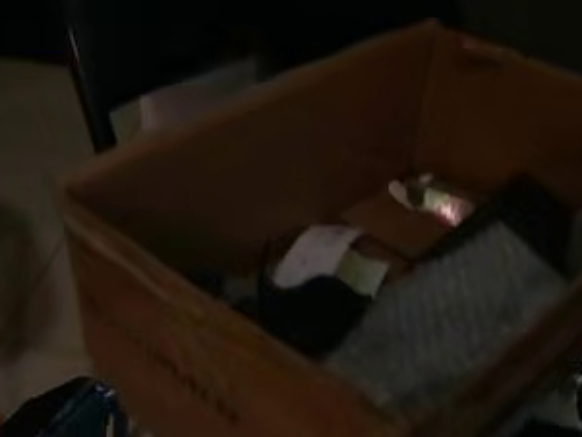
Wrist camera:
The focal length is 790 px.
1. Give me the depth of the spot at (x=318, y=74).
27.0 inches
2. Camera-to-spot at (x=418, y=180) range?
32.8 inches
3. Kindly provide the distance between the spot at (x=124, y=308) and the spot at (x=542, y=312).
10.3 inches
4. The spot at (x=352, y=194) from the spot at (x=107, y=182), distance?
12.2 inches
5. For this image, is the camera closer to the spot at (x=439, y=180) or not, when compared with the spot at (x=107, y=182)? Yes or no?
no
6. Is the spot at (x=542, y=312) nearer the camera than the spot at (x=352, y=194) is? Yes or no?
yes
